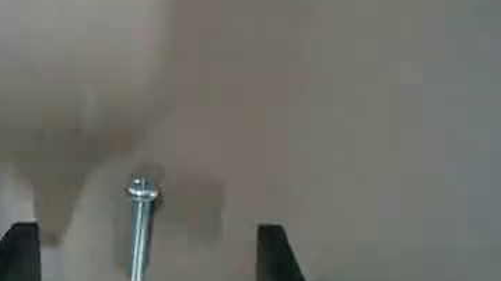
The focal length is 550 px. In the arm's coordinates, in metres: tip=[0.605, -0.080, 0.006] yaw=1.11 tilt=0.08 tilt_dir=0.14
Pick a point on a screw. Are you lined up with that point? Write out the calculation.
Screw: pixel (140, 229)
Going straight down, the gripper lands at: (150, 233)
Error right in the picture ~ -0.003 m
Error up in the picture ~ 0.002 m
Picture right, in the arm's axes = (cos(yaw), sin(yaw)) = (cos(1.11), sin(1.11)) = (0.445, 0.896)
Picture up, in the arm's axes = (-sin(yaw), cos(yaw)) = (-0.896, 0.445)
Move = error right * picture right + error up * picture up = -0.003 * (0.445, 0.896) + 0.002 * (-0.896, 0.445) = (-0.003, -0.002) m
Goal = tip + move = (0.605, -0.080) + (-0.003, -0.002) = (0.602, -0.082) m
Distance to move = sqrt((-0.003)**2 + (-0.002)**2) = 0.004 m
Lined up (within 0.02 m)? 0.004 < 0.02, so yes
